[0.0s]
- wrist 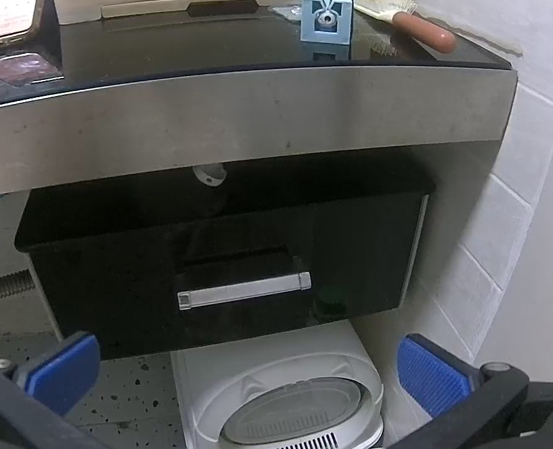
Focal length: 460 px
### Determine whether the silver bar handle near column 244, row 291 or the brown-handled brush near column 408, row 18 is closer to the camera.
The brown-handled brush.

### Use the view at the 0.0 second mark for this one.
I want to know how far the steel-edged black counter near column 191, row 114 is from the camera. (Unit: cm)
Approximately 31 cm.

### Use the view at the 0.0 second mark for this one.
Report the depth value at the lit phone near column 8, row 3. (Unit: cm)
Approximately 39 cm.

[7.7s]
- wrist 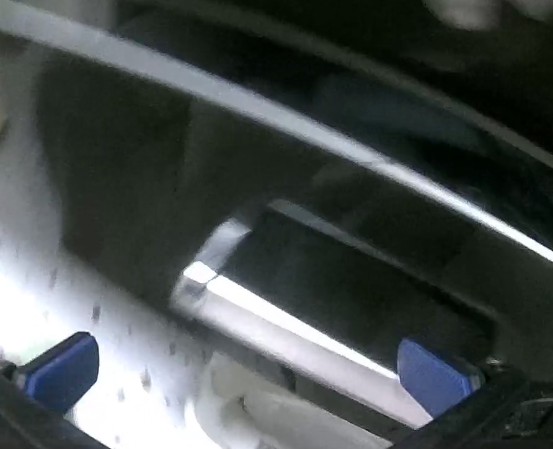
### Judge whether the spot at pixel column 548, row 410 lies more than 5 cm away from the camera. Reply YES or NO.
YES.

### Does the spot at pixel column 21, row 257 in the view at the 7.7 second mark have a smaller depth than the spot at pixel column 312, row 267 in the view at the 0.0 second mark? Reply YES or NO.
NO.

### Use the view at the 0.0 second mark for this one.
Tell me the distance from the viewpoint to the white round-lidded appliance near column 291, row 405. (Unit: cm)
Approximately 65 cm.

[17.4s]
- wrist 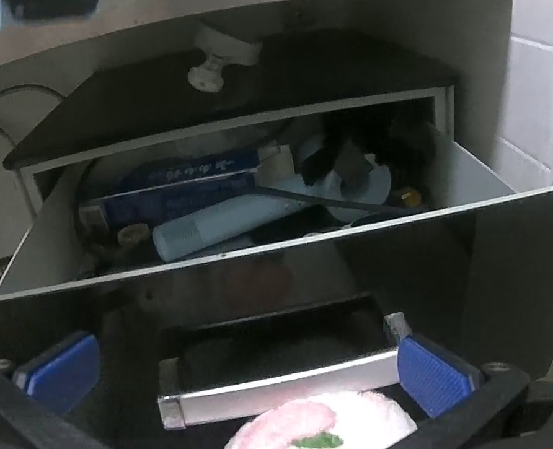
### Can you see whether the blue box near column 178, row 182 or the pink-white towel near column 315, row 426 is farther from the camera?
The blue box.

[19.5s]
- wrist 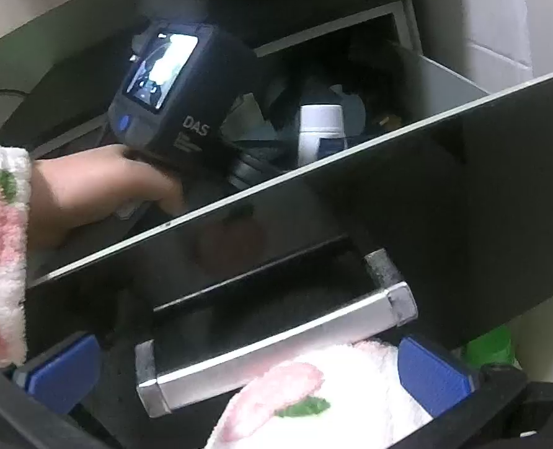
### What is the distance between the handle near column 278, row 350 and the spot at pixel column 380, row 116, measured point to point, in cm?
Approximately 32 cm.

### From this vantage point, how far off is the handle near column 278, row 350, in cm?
Approximately 22 cm.

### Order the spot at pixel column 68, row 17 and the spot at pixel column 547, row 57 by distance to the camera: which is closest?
The spot at pixel column 547, row 57.

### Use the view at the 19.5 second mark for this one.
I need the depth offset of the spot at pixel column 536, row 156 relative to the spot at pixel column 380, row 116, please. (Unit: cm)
Approximately -23 cm.

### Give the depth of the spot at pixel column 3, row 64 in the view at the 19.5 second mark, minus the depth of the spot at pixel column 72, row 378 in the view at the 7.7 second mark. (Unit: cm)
58 cm.

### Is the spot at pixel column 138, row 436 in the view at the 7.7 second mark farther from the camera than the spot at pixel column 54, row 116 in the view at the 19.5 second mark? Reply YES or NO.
YES.

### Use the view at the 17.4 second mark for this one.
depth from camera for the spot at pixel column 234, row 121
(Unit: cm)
Approximately 42 cm.

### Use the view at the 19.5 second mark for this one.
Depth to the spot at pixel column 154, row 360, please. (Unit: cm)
Approximately 22 cm.

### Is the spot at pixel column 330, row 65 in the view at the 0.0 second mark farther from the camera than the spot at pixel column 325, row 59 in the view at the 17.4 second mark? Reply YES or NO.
NO.

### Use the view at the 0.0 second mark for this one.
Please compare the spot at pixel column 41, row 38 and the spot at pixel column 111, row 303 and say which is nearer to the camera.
The spot at pixel column 41, row 38.

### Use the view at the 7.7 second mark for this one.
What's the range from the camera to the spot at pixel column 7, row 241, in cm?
Approximately 75 cm.

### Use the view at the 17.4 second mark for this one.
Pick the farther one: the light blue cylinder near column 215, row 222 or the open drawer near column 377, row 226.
The light blue cylinder.

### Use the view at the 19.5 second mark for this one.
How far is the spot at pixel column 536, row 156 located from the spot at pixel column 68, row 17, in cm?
Approximately 75 cm.

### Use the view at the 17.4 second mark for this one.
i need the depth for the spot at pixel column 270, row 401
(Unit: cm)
Approximately 23 cm.

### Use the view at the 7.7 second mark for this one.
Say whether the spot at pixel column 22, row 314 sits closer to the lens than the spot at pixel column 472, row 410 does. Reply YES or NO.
NO.

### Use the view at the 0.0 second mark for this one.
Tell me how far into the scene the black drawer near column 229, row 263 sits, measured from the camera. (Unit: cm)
Approximately 49 cm.

